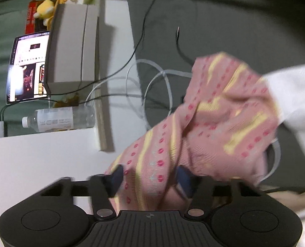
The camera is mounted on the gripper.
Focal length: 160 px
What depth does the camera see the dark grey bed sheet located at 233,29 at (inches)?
Estimated at 9.0 inches.
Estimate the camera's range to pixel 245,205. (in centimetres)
It's 6.0 centimetres away.
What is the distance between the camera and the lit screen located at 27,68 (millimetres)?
Maybe 428 millimetres.
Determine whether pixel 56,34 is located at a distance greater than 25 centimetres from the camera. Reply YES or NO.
YES
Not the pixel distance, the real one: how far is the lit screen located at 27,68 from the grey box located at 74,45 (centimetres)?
The distance is about 26.3 centimetres.
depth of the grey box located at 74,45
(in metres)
About 0.357 metres.
